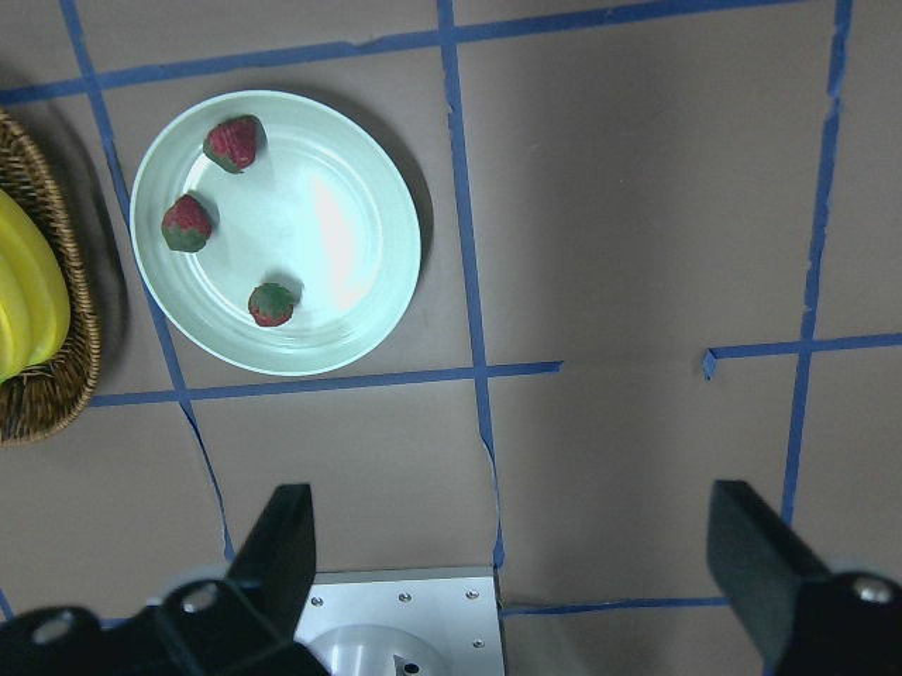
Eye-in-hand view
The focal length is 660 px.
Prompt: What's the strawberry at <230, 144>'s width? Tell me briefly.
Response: Around 3 cm, I'd say.

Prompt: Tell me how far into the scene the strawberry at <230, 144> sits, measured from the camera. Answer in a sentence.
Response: I'd estimate 41 cm.

